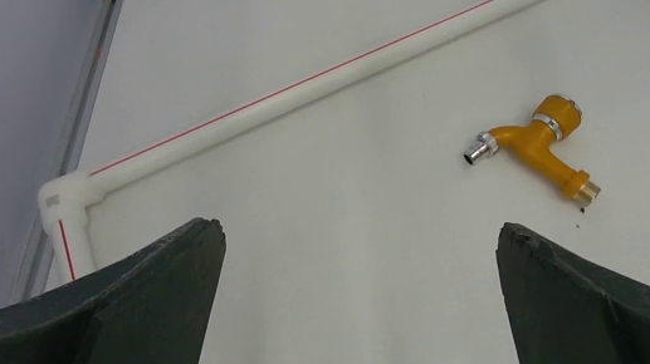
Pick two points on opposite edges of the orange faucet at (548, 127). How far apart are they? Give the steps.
True span ≈ 7.2 cm
Opposite edges: (533, 169), (561, 95)
Span in pixels = √((561 − 533)² + (169 − 95)²) = 79 px
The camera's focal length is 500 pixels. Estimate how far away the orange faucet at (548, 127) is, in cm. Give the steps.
Depth = focal length × true span / span in pixels = 500 × 7.2 / 79 = 45.6 cm
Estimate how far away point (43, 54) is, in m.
0.53
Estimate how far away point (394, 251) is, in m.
0.41
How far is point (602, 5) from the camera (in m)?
0.55
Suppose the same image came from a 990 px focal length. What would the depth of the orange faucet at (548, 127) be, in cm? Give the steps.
Depth = focal length × true span / span in pixels = 990 × 7.2 / 79 = 90.2 cm
